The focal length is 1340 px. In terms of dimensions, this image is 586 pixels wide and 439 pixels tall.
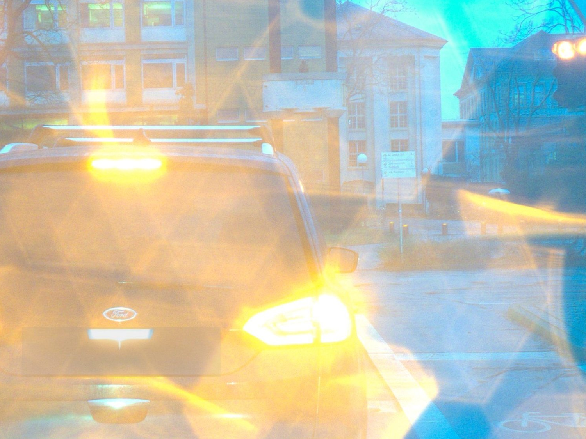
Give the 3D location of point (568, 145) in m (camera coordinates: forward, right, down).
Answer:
(12.53, 2.57, -0.69)

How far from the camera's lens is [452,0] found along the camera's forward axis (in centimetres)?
1565

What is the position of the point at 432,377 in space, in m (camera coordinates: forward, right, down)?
(12.52, 1.30, 1.47)

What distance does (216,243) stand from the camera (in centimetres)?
474

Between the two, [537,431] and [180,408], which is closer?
[180,408]

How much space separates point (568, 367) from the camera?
40.8ft

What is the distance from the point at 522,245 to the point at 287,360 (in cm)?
808

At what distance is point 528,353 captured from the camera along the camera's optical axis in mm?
12567

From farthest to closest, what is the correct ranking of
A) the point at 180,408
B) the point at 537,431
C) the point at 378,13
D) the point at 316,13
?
the point at 316,13, the point at 378,13, the point at 537,431, the point at 180,408

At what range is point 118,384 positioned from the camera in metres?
4.70

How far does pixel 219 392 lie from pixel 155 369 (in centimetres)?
24

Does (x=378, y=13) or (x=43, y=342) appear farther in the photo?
(x=378, y=13)

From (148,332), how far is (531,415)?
831 centimetres

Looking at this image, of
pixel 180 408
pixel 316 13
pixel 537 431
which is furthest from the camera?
pixel 316 13

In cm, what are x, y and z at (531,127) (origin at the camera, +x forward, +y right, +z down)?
(1255, 223, -85)

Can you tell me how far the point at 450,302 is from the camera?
12654 mm

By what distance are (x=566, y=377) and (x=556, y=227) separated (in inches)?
55.1

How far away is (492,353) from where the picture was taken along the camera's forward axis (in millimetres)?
12646

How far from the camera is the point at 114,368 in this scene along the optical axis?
4697 millimetres

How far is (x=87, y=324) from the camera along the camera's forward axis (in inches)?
186

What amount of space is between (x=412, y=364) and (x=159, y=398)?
8.22 m

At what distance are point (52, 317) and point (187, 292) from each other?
48cm

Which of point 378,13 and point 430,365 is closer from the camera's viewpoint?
point 430,365
